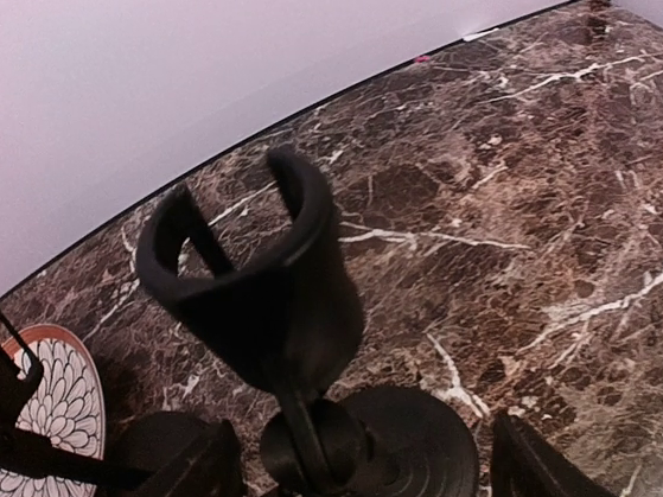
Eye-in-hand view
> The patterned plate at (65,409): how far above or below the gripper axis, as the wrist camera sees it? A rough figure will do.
Down by 17 cm.
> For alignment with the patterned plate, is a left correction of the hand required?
Yes.
